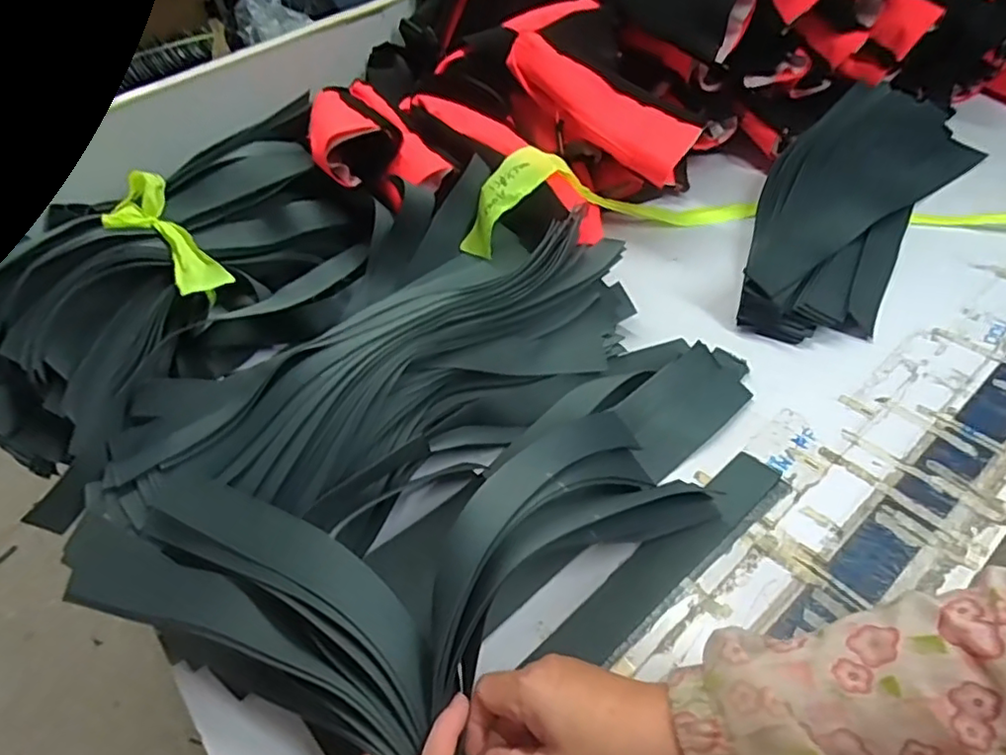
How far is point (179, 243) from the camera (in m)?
0.589
